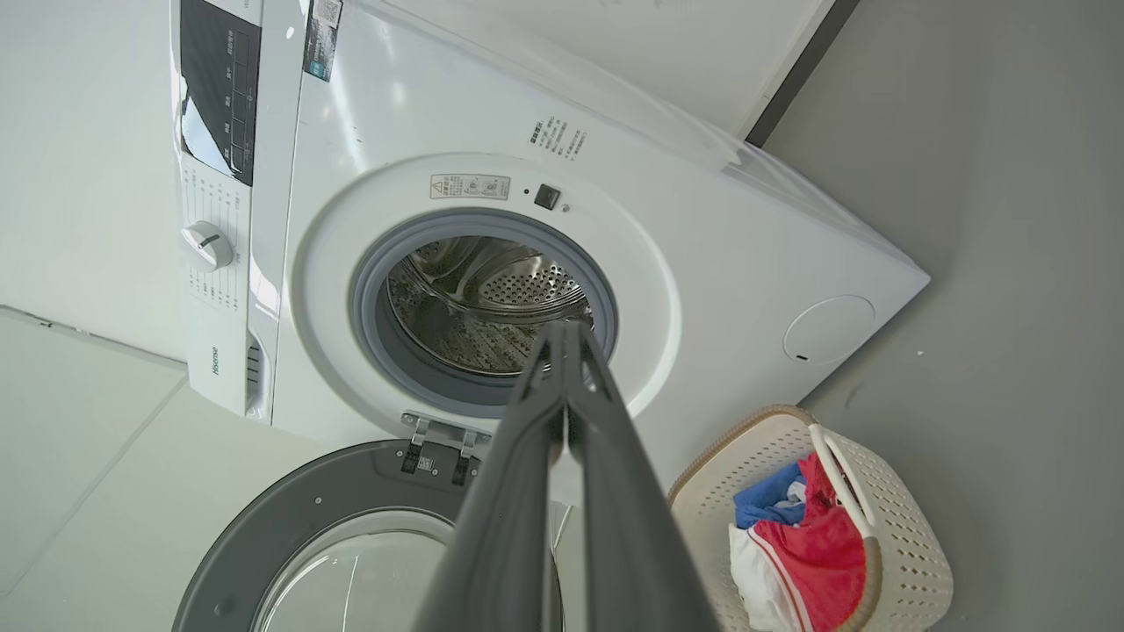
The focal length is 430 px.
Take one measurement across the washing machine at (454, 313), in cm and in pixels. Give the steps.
Actual size ≈ 90.3 cm
Edge pixels: (185, 315), (897, 310)
Size in the image = sqrt((897 - 185)^2 + (315 - 310)^2) = 712 px
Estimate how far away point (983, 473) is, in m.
0.416
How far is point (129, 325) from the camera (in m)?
1.353
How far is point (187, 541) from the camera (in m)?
1.124
